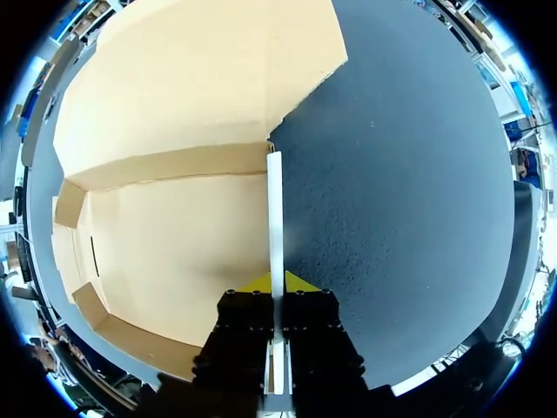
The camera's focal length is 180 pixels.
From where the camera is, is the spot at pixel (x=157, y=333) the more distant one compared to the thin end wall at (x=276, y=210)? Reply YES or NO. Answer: YES
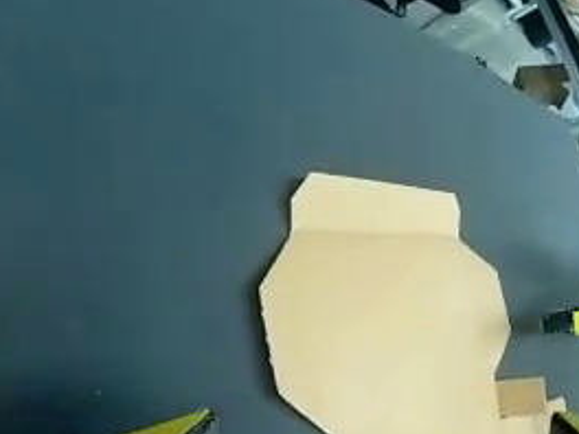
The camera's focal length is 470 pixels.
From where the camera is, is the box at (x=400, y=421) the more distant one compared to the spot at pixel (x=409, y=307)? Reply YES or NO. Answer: NO
